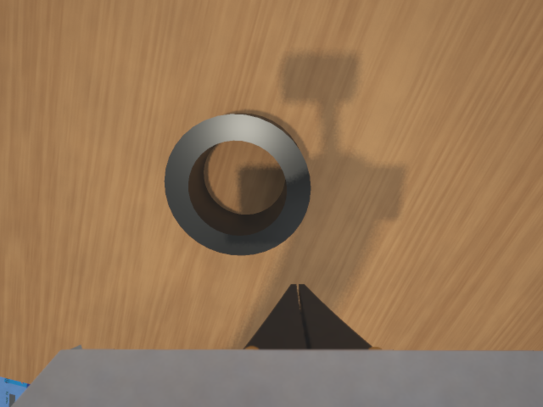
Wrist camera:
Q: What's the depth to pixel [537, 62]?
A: 22.6 cm
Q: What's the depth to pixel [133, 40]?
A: 22.7 cm
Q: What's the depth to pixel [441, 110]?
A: 24.0 cm
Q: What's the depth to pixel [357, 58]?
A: 22.8 cm
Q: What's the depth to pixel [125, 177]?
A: 26.4 cm
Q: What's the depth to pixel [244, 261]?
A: 29.0 cm
